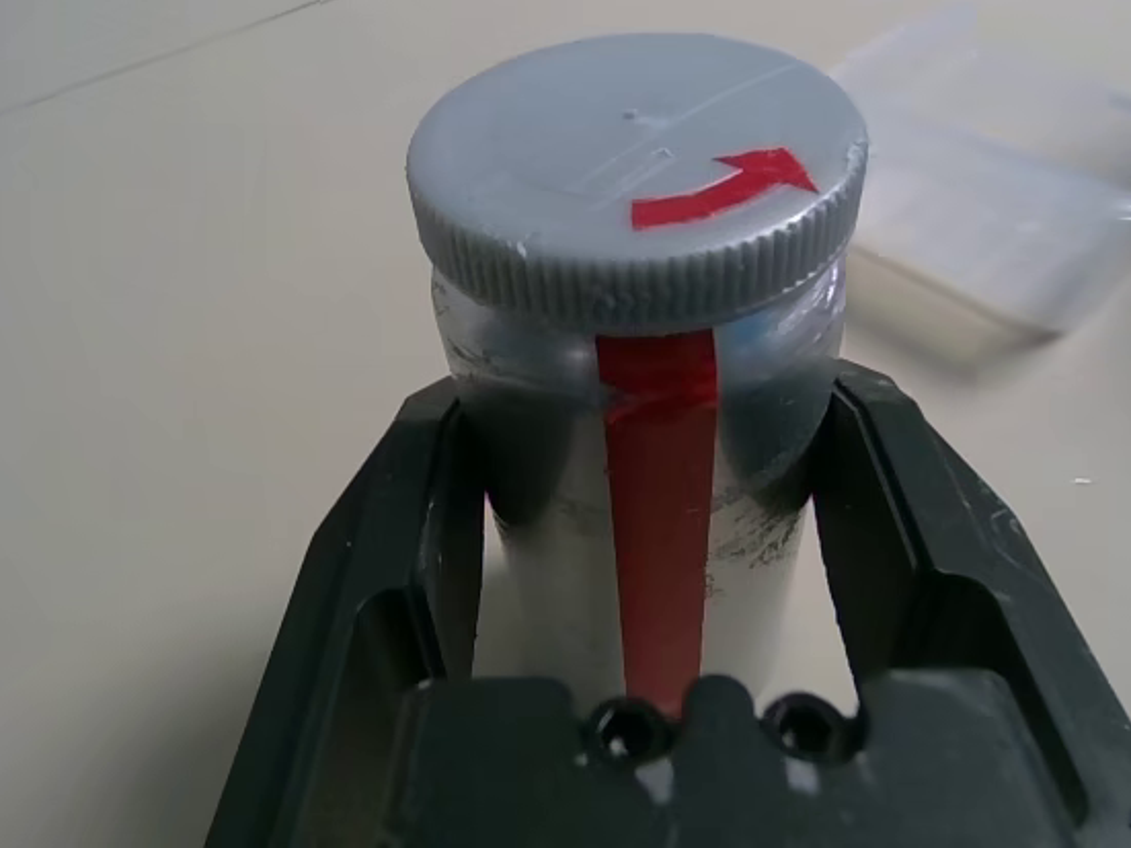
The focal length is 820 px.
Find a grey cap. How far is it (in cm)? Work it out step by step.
Position in the image: (631, 181)
Edges: (409, 184), (861, 184)
Size in the image = 861 - 409 = 452 px
Real size ≈ 4.5 cm
Distance from the camera = focal length × real size / size in the image = 820 × 4.5 / 452 = 8.2 cm
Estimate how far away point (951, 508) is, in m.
0.083
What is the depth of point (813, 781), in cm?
5.5
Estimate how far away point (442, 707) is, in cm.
6.1
